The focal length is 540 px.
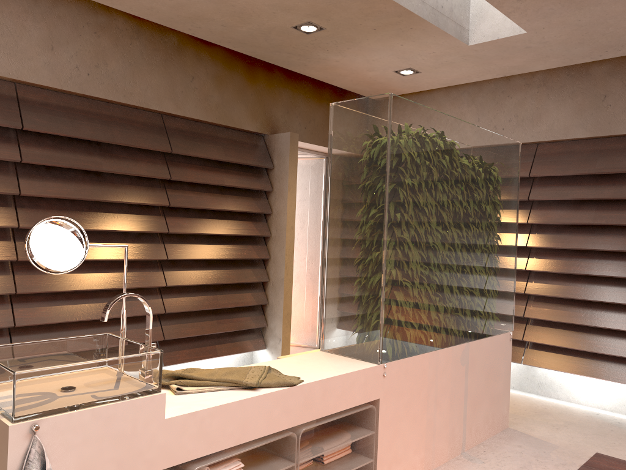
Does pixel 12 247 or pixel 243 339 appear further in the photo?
pixel 243 339

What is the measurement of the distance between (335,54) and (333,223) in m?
1.90

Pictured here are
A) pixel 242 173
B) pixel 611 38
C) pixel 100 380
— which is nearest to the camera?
pixel 100 380

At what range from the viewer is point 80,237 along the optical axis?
176cm

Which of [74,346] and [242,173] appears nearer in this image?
[74,346]

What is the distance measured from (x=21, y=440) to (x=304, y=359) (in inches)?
51.5

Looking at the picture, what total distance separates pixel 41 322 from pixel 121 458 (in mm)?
2022

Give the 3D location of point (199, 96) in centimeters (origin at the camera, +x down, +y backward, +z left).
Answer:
(-104, -407, 85)

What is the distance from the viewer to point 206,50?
13.5 ft

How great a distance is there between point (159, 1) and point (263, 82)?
144 cm

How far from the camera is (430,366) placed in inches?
107

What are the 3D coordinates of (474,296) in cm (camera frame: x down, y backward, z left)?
(34, -303, -90)

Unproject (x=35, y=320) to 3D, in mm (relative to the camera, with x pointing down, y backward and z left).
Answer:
(507, -3198, 1635)

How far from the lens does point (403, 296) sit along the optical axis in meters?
2.51

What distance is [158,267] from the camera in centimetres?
385

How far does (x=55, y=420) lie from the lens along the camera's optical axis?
4.51 ft

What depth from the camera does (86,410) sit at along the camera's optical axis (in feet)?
4.69

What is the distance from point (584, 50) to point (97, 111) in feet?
10.8

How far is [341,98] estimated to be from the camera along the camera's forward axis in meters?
5.27

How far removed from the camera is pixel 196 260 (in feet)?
13.5

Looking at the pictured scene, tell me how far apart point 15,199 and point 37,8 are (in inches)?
45.1

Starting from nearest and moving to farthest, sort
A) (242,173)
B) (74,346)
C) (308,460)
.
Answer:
(74,346) < (308,460) < (242,173)

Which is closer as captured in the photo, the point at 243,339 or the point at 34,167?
the point at 34,167
